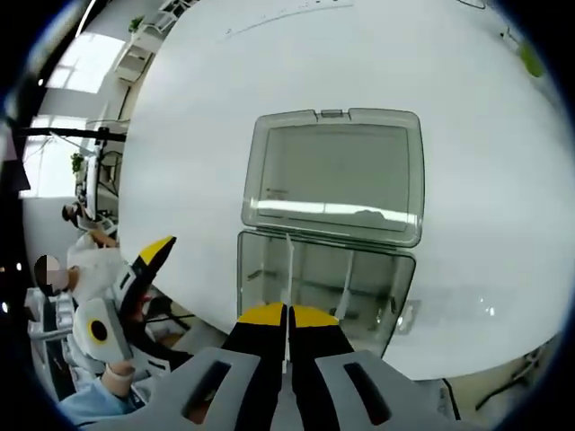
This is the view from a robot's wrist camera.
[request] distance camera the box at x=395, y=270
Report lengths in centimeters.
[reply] 16 centimeters.
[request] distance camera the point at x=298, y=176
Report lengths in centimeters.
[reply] 17 centimeters.
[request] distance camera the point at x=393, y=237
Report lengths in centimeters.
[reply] 13 centimeters.
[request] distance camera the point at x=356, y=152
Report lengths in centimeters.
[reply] 15 centimeters.
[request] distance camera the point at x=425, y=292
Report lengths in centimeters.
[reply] 15 centimeters.
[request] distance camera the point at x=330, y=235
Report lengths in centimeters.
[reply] 15 centimeters.
